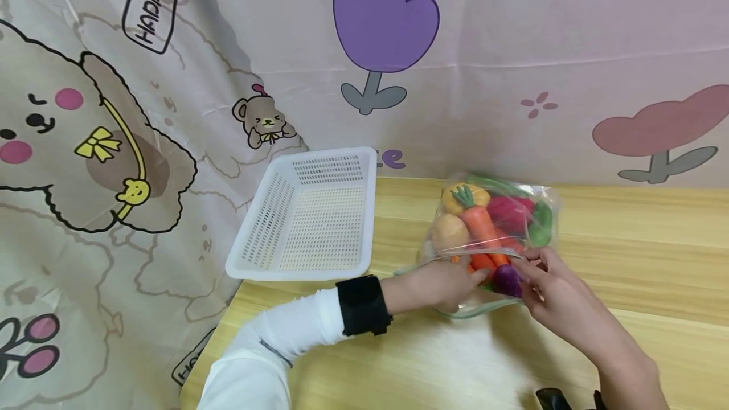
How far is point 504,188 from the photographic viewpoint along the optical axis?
1.715 ft

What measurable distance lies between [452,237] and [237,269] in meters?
0.389

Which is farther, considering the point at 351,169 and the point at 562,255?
the point at 351,169

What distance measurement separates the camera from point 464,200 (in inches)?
19.37

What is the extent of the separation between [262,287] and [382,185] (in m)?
0.384

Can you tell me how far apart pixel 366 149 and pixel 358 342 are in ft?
1.417

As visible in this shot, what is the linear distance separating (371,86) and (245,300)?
519 millimetres

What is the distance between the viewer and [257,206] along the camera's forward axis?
0.559m

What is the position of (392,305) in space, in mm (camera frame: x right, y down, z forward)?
(37, 130, 305)

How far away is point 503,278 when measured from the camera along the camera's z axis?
376 mm

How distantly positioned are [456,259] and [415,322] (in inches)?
5.77

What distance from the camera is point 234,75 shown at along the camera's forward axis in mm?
462

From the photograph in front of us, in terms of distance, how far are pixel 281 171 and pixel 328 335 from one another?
46.5 cm

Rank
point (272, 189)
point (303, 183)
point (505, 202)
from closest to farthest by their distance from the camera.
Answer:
point (505, 202), point (272, 189), point (303, 183)

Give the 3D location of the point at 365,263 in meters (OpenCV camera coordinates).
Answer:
(0.007, 0.105, 0.424)

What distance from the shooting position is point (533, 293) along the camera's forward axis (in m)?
0.308

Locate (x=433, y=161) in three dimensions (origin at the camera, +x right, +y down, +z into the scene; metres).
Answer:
(0.162, -0.108, 0.580)

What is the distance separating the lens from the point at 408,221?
1.901 ft

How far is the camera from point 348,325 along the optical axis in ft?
0.952

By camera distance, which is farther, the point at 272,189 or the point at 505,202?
the point at 272,189

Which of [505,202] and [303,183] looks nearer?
[505,202]

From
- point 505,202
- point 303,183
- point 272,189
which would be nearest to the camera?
point 505,202

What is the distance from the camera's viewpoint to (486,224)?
1.504ft
